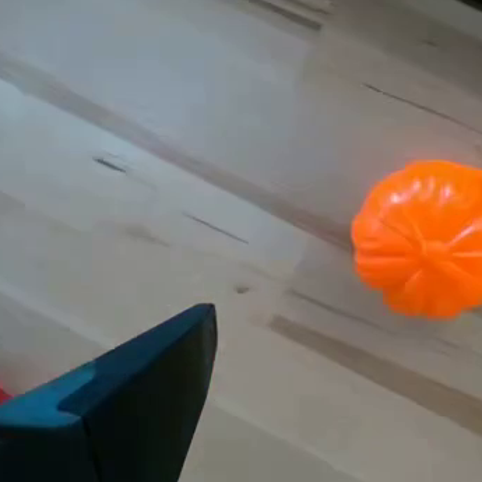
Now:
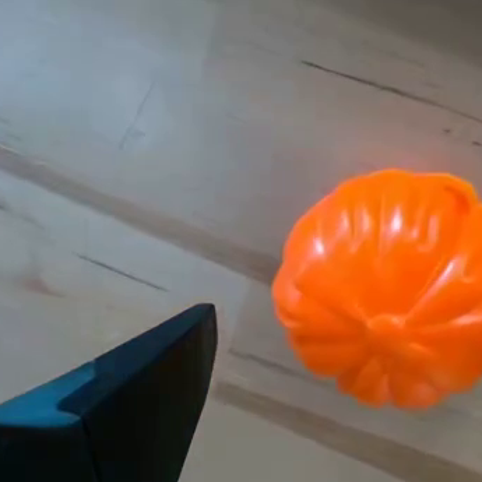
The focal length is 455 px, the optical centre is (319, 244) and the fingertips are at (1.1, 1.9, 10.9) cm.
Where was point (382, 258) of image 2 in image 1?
[438, 209]
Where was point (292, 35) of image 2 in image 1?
[360, 67]
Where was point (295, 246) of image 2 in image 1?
[375, 199]
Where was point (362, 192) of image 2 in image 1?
[425, 170]
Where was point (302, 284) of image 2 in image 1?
[383, 218]
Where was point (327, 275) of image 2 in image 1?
[401, 214]
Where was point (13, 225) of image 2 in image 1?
[132, 187]
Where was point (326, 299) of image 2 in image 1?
[398, 228]
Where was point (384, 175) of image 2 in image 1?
[438, 163]
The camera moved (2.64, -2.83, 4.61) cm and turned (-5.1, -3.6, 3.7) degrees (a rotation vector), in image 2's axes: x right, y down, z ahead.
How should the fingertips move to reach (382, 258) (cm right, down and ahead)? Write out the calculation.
Same point in image 1: (438, 209)
Lens distortion: small
Without the rotation = (438, 209) rotated by (5.1, 3.6, -3.7) degrees = (467, 158)
Parallax in y = 158 - 258 = -100 px
Pixels from centre = 158 - 244 = -86 px
Depth = (focal length * move down - pixels from centre * move ahead) / parallax = (455 * (-2.83) - (-86) * 4.61) / (-100) = (-1287.65 - (-396.46)) / (-100) = -891.19 / (-100) = 8.9 cm
Right of the camera = (x - centre x) * depth / focal length = (382 - 319) * 8.9 / 455 = 1.2 cm
Down from the camera = (y - centre y) * depth / focal length = (258 - 244) * 8.9 / 455 = 0.3 cm
Offset = (right, down, depth) - fingertips = (1.2, 0.3, 8.9) - (1.1, 1.9, 10.9) = (0.1, -1.6, -2.0) cm
If I closed now, would that point be between the fingertips? no
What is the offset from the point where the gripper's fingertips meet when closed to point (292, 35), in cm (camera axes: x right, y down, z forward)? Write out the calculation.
Same point in image 1: (360, 67)
Lens distortion: small
Without the rotation = (360, 67) rotated by (5.1, 3.6, -3.7) degrees = (378, 14)
Parallax in x = 378 - 292 = 86 px
Pixels from centre = 378 - 319 = 59 px
Depth = (focal length * move right - pixels from centre * move ahead) / parallax = (455 * 2.64 - 59 * 4.61) / 86 = (1201.2 - 271.99) / 86 = 929.21 / 86 = 10.8 cm
Right of the camera = (x - centre x) * depth / focal length = (292 - 319) * 10.8 / 455 = -0.6 cm
Down from the camera = (y - centre y) * depth / focal length = (35 - 244) * 10.8 / 455 = -5.0 cm
Offset = (right, down, depth) - fingertips = (-0.6, -5.0, 10.8) - (1.1, 1.9, 10.9) = (-1.7, -6.9, -0.1) cm
If I closed now, would that point be between the fingertips? no
